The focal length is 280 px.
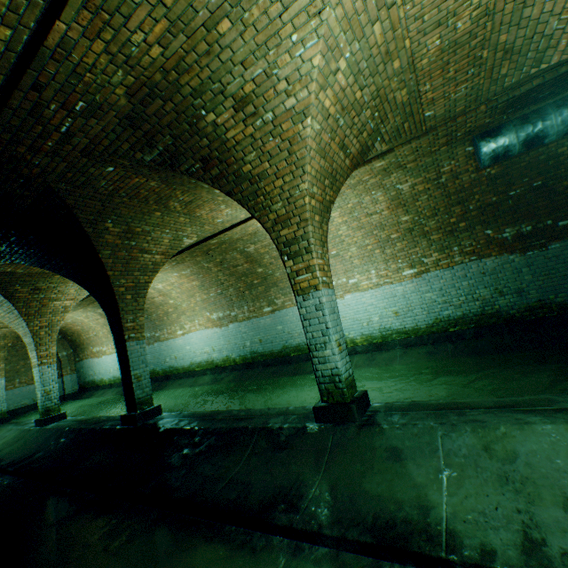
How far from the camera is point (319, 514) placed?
2.69 metres

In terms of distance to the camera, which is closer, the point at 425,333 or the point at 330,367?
the point at 330,367

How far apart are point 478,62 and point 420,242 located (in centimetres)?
442

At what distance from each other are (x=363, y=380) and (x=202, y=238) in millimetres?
5887

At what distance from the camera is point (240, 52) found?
115 inches

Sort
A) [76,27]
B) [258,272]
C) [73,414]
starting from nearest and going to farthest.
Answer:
[76,27] < [258,272] < [73,414]

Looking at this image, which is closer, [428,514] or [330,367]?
[428,514]

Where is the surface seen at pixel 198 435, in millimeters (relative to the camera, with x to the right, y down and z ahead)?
(-1471, 2600, 4879)

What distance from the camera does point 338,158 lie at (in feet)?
14.0

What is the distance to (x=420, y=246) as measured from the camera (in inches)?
308

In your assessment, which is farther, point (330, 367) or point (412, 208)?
point (412, 208)

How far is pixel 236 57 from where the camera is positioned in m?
2.95

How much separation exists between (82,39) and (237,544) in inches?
190

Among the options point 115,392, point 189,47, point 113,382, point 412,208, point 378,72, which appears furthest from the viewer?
point 113,382

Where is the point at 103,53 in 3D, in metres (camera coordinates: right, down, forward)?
(-1.67, -2.13, 2.62)

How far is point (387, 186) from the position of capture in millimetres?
7141

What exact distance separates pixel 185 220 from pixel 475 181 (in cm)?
693

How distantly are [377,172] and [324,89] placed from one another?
11.8 ft

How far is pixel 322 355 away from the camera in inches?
159

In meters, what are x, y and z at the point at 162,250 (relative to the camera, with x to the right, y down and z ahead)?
(-3.01, -0.83, 7.05)

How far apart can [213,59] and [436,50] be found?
280 cm

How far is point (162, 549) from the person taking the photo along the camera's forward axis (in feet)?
9.49

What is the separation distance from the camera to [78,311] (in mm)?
14695
